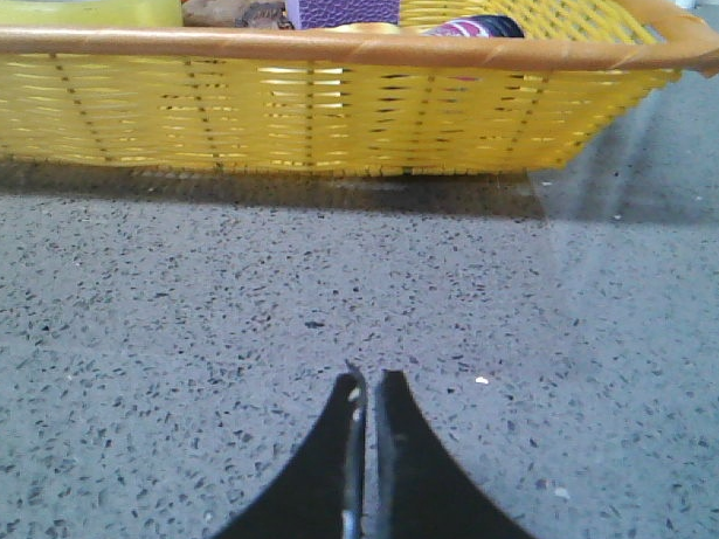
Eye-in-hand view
What's the distance to the point at (464,444) from the camera position? Measure in mm.

About 159 mm.

In this picture, how far from the camera is the point at (150,124)? Measure in mm.

That's 225 mm.

Give me the range from the camera to the point at (537,184). Measure in mm.

Its depth is about 271 mm.

What's the range from the camera to the point at (564,363)? Measure in mm.

About 183 mm from the camera.

